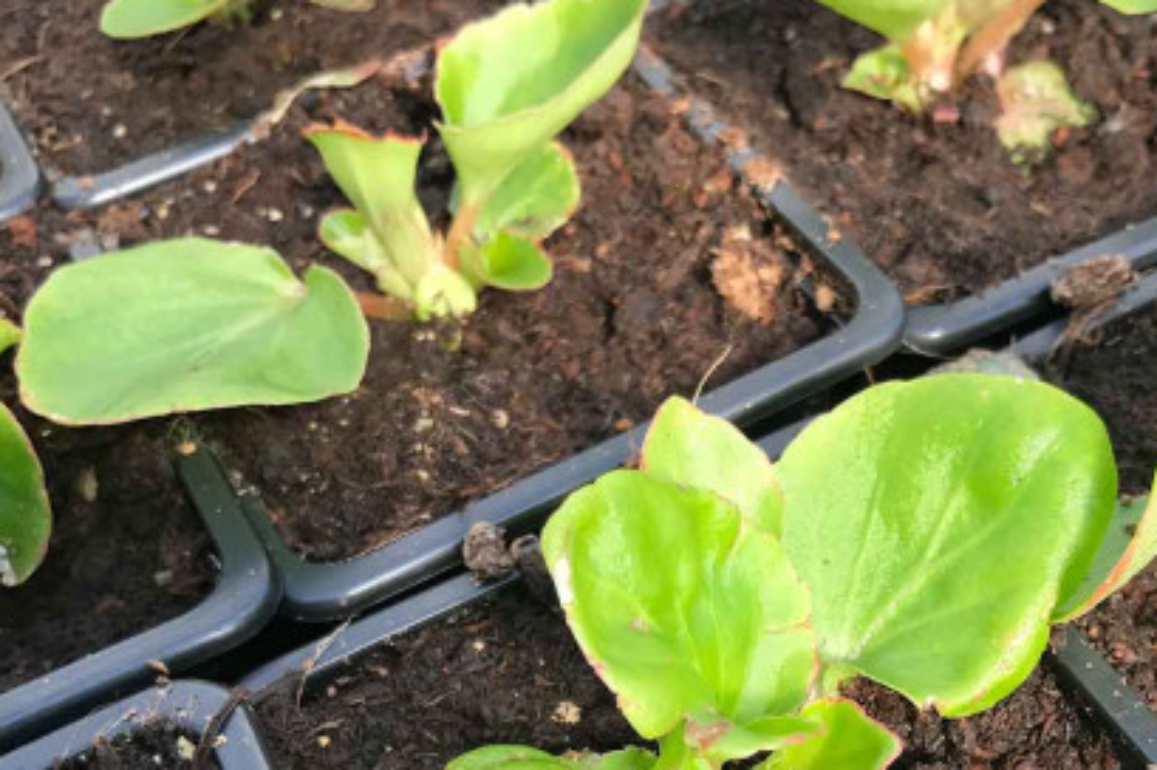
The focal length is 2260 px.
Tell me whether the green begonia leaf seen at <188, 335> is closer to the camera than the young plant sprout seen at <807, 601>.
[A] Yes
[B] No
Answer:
B
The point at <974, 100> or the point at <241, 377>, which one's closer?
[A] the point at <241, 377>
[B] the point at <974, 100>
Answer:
A
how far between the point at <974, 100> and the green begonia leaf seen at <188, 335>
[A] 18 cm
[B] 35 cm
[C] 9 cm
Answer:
C
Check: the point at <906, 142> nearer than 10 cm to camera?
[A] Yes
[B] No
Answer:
B
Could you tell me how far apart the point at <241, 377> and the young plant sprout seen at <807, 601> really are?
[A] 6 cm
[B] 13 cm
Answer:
A
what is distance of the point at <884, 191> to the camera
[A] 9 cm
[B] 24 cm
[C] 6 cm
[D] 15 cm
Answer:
B
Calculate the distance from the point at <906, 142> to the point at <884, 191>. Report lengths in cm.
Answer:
1 cm.
